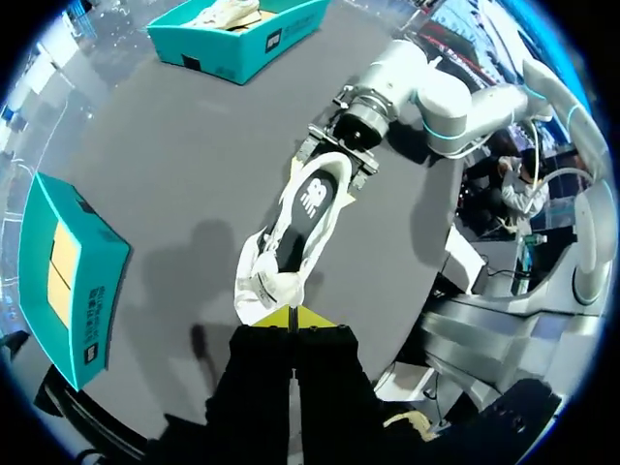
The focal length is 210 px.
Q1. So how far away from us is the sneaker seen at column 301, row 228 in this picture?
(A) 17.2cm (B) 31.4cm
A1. B

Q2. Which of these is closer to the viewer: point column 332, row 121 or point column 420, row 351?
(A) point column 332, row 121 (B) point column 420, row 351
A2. A

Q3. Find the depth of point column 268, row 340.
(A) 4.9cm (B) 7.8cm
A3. B

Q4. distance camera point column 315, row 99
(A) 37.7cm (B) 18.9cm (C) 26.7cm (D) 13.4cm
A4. A

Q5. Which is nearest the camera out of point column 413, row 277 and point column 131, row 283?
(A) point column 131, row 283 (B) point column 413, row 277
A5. A

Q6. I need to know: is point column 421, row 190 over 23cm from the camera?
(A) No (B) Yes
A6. B

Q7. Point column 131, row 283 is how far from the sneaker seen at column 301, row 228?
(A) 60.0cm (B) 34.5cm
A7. B

